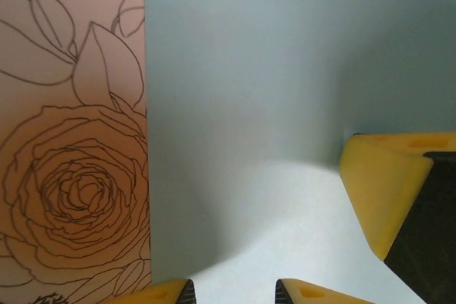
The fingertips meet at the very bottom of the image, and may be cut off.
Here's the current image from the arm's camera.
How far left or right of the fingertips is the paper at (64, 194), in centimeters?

left by 3.7

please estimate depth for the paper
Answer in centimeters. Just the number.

6.4

